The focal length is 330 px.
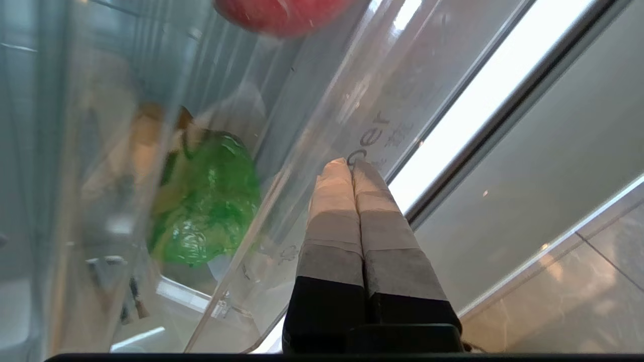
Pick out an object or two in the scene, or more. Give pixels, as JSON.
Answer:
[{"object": "green pepper", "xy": [206, 201]}]

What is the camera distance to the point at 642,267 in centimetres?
71.4
